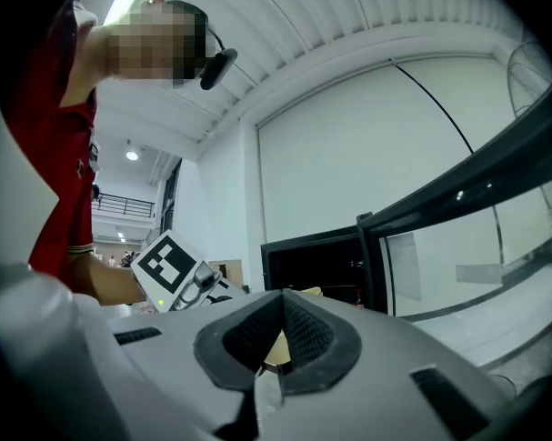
Which one's nearer, the point at (375, 170) or the fridge at (326, 263)?

the fridge at (326, 263)

What's the distance from my viewpoint to the point at (237, 220)? Measure in cm.

129.6 centimeters

So how far away from us is the point at (383, 182) in this picture? Measure in cm.

77.3 centimeters

Distance of the point at (202, 301) from the lens? Measure in cm.

15.8 centimeters

How far is the point at (206, 158) to the fridge at (326, 263)? Measure in cm.

241.1 centimeters

How do the point at (183, 304) and the point at (206, 158) compare, which is closer to the camera?

the point at (183, 304)

i need the depth for the point at (209, 163)
Measure in cm.

195.5 centimeters

